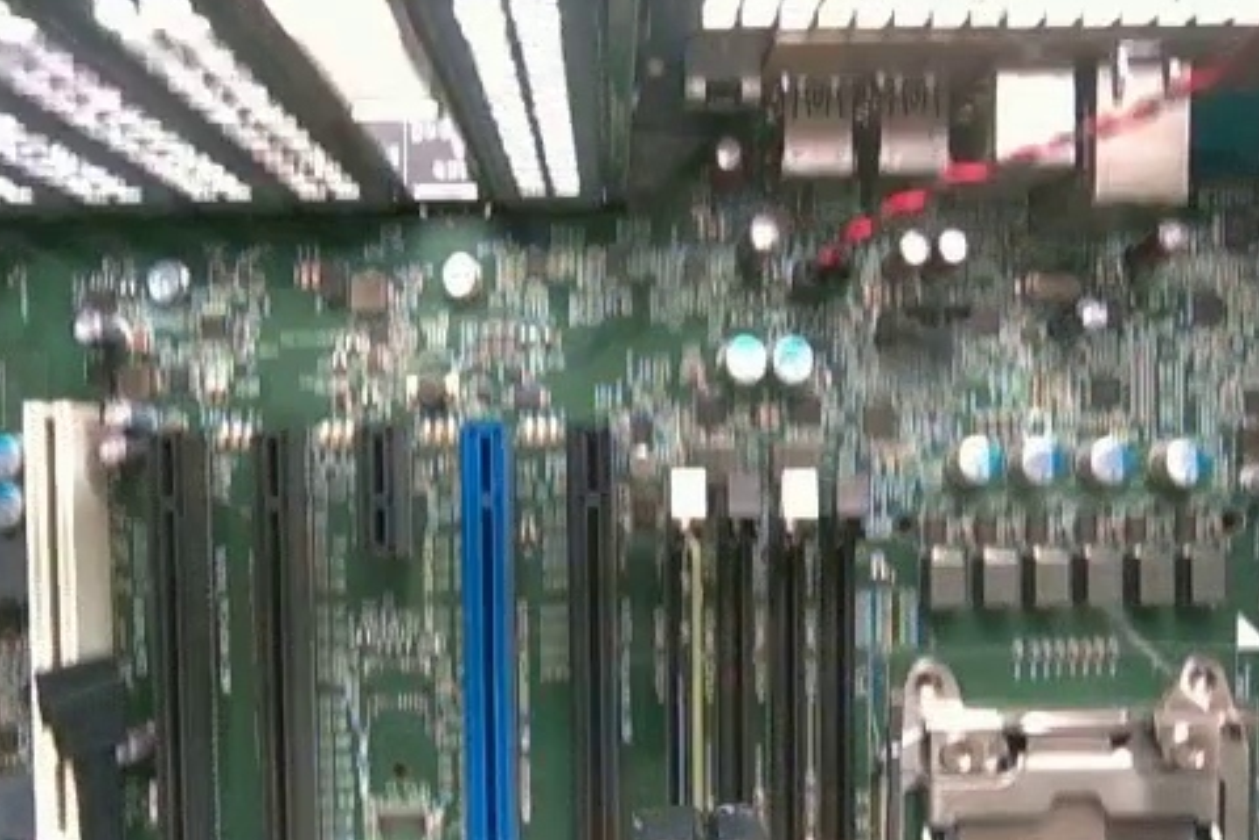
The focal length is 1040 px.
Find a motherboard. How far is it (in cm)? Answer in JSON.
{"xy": [481, 539], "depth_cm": 19.9}
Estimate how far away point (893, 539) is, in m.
0.207
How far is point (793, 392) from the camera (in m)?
0.206
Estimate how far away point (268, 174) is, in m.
0.177
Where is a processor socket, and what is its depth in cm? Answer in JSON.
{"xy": [1081, 828], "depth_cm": 20.6}
